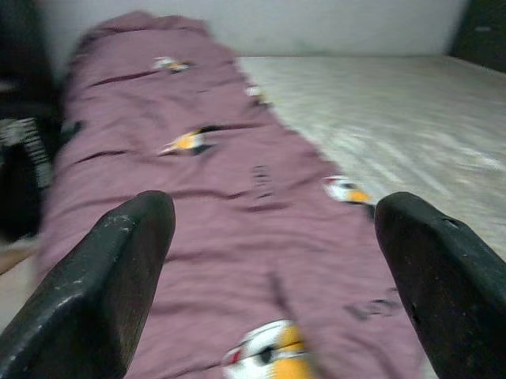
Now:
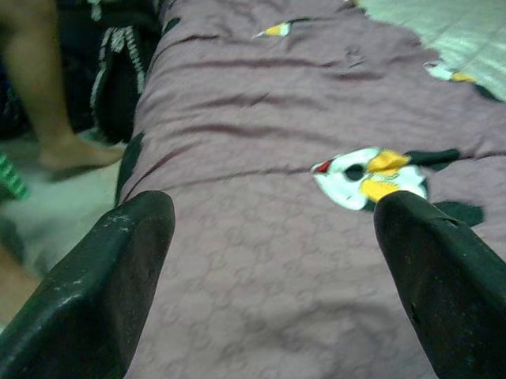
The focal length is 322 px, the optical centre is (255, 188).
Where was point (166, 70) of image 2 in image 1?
[68, 208]
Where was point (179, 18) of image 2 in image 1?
[84, 122]
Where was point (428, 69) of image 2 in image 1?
[326, 187]
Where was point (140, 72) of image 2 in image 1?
[40, 164]
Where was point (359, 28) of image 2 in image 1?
[267, 138]
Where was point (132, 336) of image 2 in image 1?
on the gripper
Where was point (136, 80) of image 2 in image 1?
[35, 172]
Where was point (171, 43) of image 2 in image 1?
[77, 160]
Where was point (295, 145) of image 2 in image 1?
[209, 323]
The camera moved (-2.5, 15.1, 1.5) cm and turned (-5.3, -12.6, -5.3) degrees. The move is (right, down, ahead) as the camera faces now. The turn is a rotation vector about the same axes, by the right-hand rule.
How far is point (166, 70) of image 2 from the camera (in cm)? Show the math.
In image 1: (68, 208)
Lens distortion: small
Corrected for the turn = (68, 208) rotated by (5.3, 12.6, 5.3) degrees = (153, 165)
Shift in y = 165 - 70 = 95 px
Pixels from centre = 165 - 188 = -23 px
Depth = (focal length · move down - pixels from centre · move ahead) / shift = (322 · 15.1 - (-23) · 1.5) / 95 = (4862.2 - (-34.5)) / 95 = 4896.7 / 95 = 51.5 cm
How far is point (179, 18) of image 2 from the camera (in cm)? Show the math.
In image 1: (84, 122)
Lens distortion: small
Corrected for the turn = (84, 122) rotated by (5.3, 12.6, 5.3) degrees = (171, 86)
Shift in y = 86 - 18 = 68 px
Pixels from centre = 86 - 188 = -102 px
Depth = (focal length · move down - pixels from centre · move ahead) / shift = (322 · 15.1 - (-102) · 1.5) / 68 = (4862.2 - (-153)) / 68 = 5015.2 / 68 = 73.8 cm
